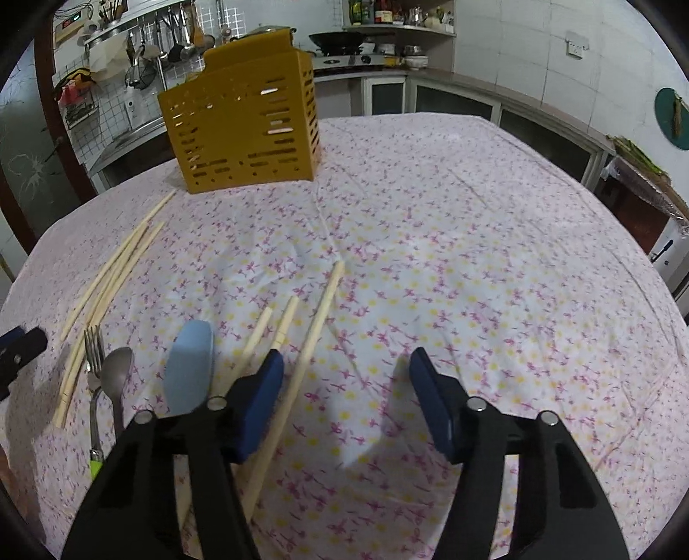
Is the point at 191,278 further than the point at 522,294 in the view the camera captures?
Yes

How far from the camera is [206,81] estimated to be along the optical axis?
163 mm

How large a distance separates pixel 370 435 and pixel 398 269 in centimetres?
10.0

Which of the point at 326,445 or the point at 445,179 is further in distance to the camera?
the point at 445,179

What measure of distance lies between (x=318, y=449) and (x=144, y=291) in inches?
6.81

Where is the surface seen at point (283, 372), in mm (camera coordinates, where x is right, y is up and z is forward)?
(-29, -42, 116)

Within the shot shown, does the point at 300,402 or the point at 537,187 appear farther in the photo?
the point at 537,187

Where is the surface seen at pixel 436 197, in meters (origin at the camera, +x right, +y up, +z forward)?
(0.080, 0.076, 0.216)

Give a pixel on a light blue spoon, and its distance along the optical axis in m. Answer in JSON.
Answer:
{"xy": [189, 366], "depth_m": 0.121}

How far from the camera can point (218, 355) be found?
0.433ft

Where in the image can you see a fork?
(92, 357)

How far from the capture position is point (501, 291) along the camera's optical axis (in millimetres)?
148

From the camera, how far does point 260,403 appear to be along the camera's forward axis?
0.082 meters

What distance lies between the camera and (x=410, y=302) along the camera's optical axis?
0.148 meters

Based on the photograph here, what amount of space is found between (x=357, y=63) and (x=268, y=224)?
125.3 centimetres

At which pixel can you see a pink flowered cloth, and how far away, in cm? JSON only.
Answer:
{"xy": [452, 258], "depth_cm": 16.7}

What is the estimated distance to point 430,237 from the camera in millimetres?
182

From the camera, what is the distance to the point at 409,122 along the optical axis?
0.357 meters

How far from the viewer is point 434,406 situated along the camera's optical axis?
0.081m

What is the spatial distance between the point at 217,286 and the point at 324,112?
1.187 metres
